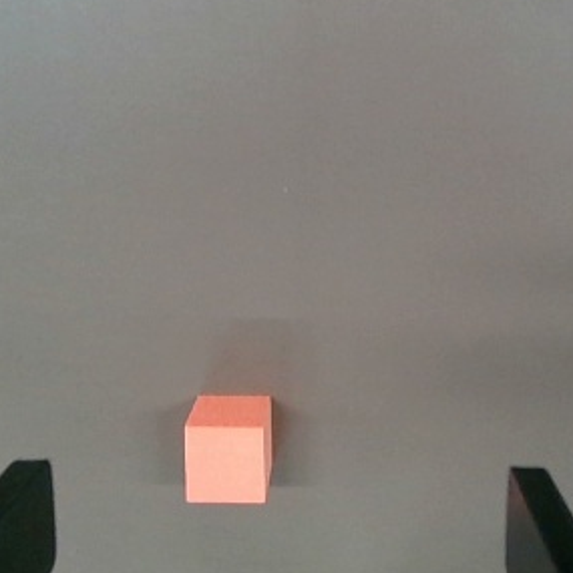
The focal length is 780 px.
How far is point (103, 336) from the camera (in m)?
0.629
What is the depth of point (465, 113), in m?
0.597
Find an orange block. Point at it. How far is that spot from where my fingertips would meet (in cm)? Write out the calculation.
Where the fingertips would meet: pixel (287, 481), depth ≈ 16.4 cm
Orange block: pixel (228, 427), depth ≈ 58.8 cm
Ahead = object depth - fingertip depth = 58.8 - 16.4 = 42.4 cm
Right of the fingertips ≈ -7.3 cm
Down from the fingertips ≈ 11.3 cm
Total distance = √(ahead² + right² + down²) = √(42.4² + (-7.3)² + 11.3²) = 44.5 cm
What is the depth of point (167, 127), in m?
0.598
